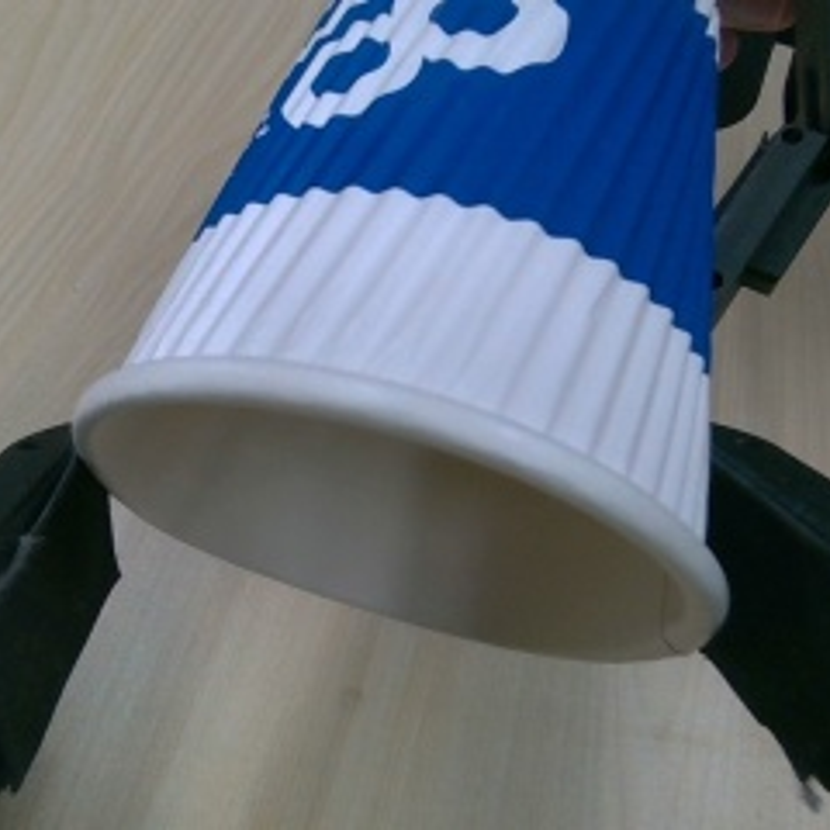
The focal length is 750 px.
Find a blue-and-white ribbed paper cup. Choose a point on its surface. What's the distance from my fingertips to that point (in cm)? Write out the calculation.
Where the fingertips would meet: pixel (372, 465), depth ≈ 11.4 cm
Blue-and-white ribbed paper cup: pixel (395, 416), depth ≈ 5.1 cm
Forward = object depth − fingertip depth = 5.1 − 11.4 = -6.3 cm
Right of the fingertips ≈ -0.4 cm
Down from the fingertips ≈ -0.7 cm
Total distance = √(forward² + right² + down²) = √((-6.3)² + (-0.4)² + (-0.7)²) = 6.4 cm
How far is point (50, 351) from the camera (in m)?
0.246
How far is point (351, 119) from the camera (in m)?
0.066
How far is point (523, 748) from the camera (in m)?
0.193
